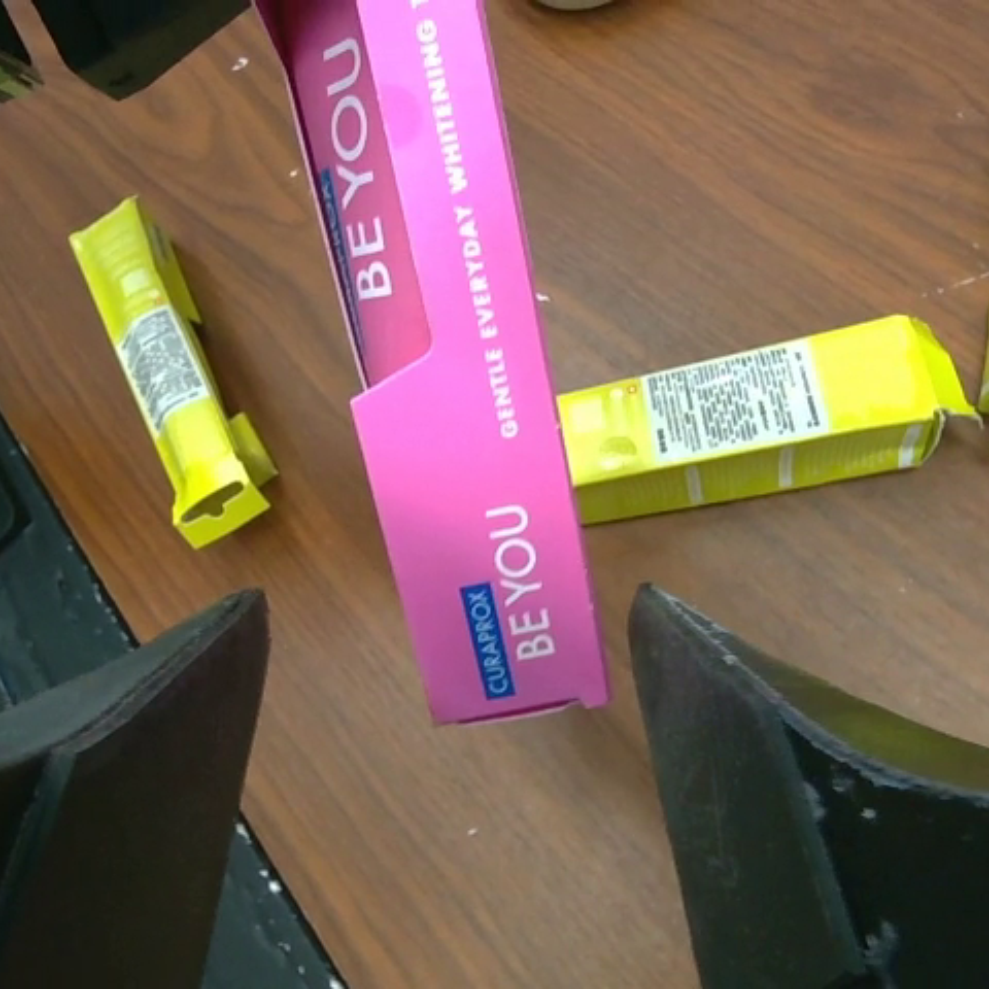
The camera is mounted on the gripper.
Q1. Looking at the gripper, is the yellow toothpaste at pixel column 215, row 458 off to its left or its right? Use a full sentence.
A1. To grasp the yellow toothpaste at pixel column 215, row 458, the jaws have to slide left.

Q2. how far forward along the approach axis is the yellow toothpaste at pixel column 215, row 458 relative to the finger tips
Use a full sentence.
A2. The approach-axis offset between the TCP and the yellow toothpaste at pixel column 215, row 458 is 137mm.

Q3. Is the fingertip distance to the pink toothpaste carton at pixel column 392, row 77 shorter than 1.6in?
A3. no

